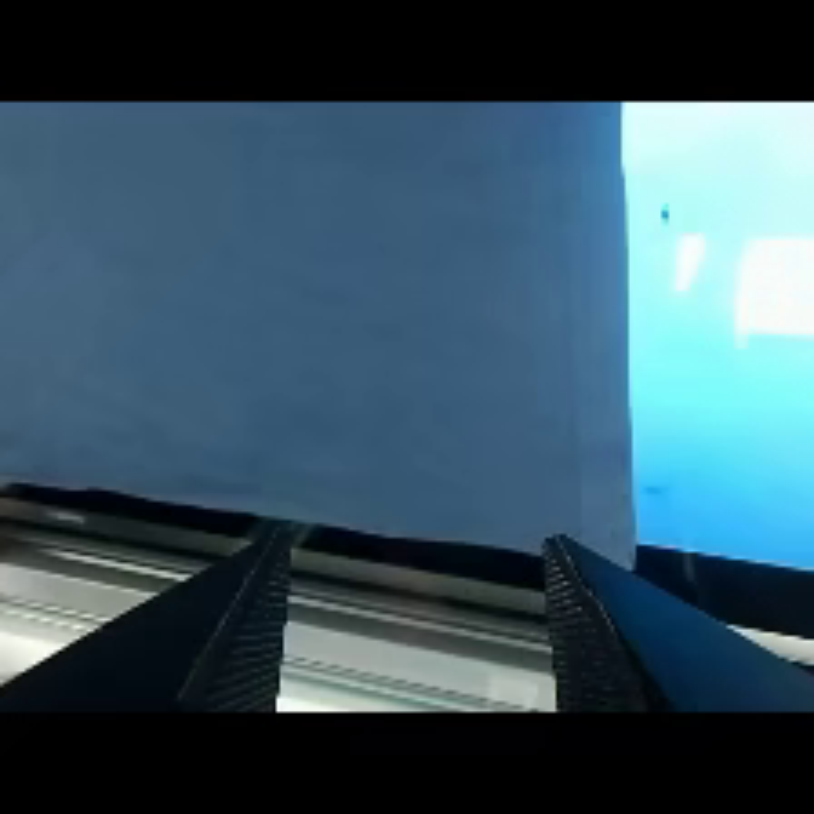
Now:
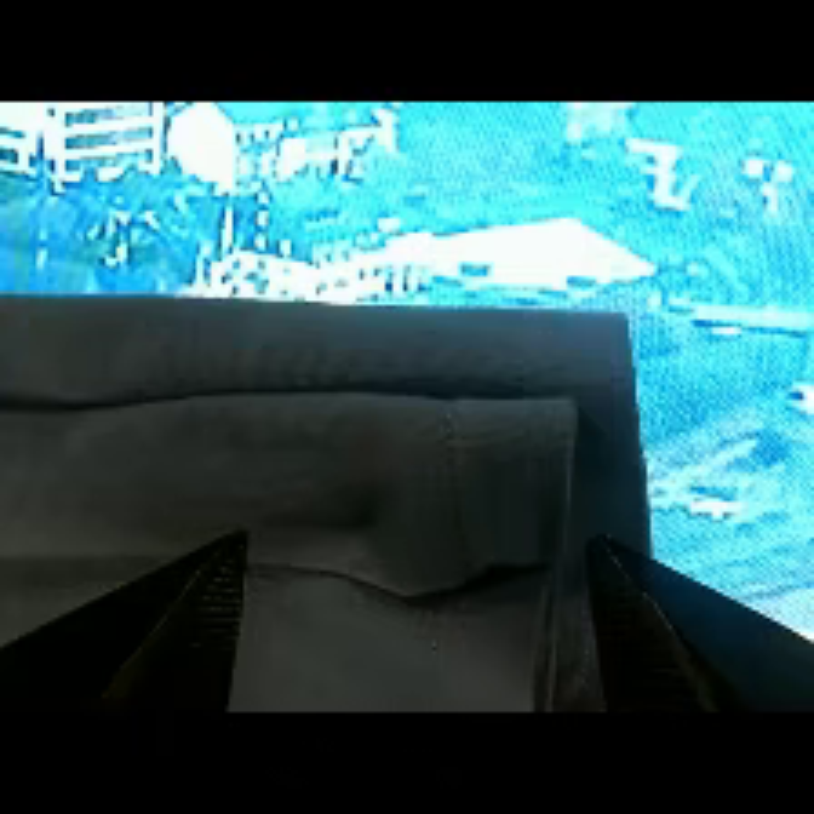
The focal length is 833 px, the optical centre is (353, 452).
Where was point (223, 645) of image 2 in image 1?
on the gripper
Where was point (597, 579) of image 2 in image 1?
on the gripper
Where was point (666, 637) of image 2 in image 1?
on the gripper
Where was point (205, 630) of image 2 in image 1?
on the gripper
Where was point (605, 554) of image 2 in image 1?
on the gripper
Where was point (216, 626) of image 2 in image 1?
on the gripper
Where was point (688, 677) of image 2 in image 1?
on the gripper
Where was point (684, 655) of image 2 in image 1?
on the gripper
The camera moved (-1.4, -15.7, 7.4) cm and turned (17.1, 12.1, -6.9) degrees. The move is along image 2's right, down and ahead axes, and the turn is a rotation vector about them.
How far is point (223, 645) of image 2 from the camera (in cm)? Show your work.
Match in image 1: it moves with the camera, so can't triangulate
Estimated depth ≈ 14.5 cm
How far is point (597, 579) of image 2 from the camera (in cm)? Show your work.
Match in image 1: it moves with the camera, so can't triangulate
Estimated depth ≈ 15.4 cm
